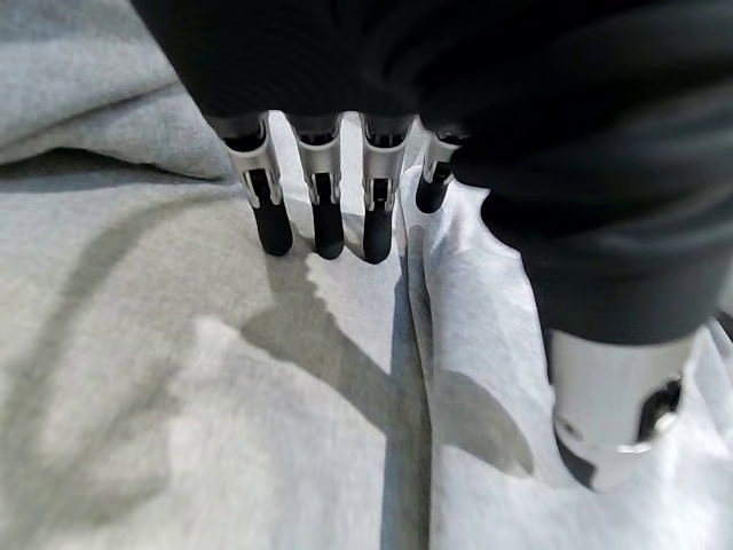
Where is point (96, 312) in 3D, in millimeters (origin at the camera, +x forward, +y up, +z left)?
(96, -4, 74)

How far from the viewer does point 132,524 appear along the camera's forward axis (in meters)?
0.07

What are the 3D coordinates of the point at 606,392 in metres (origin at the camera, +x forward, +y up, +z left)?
(0.069, -0.019, -0.045)

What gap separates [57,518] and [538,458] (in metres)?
0.11

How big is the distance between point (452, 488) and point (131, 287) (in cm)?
10.6

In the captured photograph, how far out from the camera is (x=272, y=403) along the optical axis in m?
0.10

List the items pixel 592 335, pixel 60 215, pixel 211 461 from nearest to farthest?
pixel 592 335 → pixel 211 461 → pixel 60 215

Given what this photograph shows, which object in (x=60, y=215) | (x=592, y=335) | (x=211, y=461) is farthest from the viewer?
(x=60, y=215)

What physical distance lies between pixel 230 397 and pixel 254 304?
0.109 feet

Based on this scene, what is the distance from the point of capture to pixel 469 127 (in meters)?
0.06

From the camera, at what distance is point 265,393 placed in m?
0.10

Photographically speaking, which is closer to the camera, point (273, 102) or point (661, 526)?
point (273, 102)

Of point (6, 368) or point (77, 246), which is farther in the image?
point (77, 246)

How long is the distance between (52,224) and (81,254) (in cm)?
1.4

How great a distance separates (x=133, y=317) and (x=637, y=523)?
149 mm

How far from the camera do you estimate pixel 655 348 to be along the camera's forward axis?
61mm

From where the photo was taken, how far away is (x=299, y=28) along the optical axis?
62 mm

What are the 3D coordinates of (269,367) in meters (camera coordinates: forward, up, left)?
(0.109, -0.022, 0.032)

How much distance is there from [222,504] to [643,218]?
0.326 feet

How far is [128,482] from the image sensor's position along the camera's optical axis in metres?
0.08

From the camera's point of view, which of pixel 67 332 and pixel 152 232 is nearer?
pixel 67 332

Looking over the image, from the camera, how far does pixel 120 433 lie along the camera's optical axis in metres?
0.08

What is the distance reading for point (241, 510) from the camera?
0.08 m
